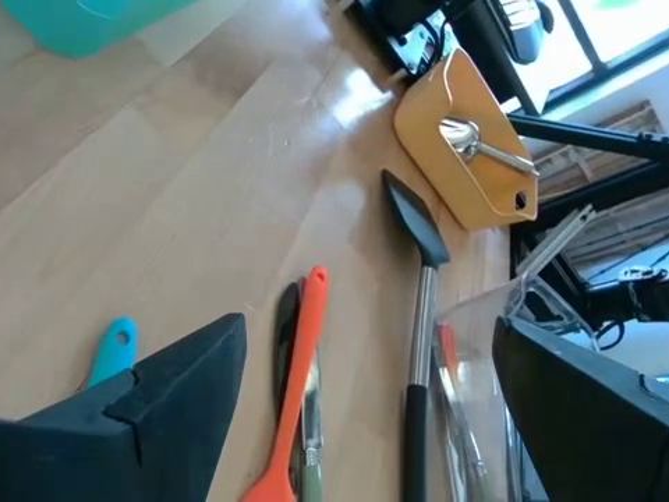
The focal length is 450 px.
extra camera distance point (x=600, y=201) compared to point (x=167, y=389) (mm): 570
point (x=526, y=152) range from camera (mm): 599
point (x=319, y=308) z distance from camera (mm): 313
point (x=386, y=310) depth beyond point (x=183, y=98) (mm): 91
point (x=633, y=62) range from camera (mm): 3067
